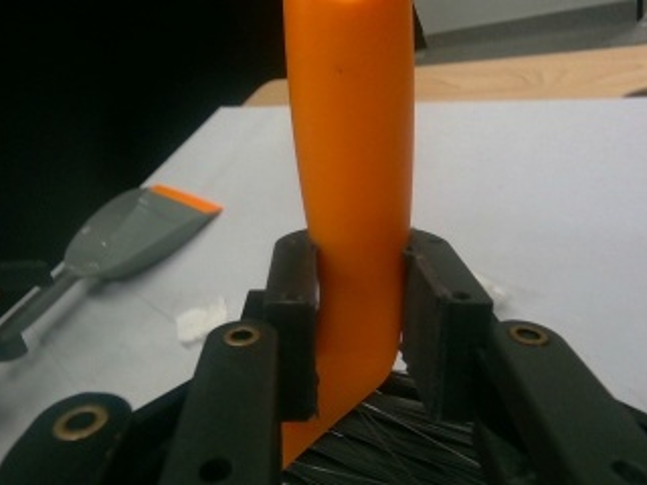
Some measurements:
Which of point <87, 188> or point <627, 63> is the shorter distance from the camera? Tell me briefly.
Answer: Looks like point <627, 63>.
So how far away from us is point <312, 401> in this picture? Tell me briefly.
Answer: I'd say 0.080 metres.
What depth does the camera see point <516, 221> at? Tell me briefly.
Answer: Around 0.280 metres.
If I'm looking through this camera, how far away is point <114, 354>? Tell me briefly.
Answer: About 0.387 metres from the camera.
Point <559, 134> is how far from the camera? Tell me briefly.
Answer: Its depth is about 0.313 metres.
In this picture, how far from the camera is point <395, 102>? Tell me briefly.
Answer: Estimated at 0.084 metres.
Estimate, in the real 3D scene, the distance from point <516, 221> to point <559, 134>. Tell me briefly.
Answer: I'd say 0.084 metres.
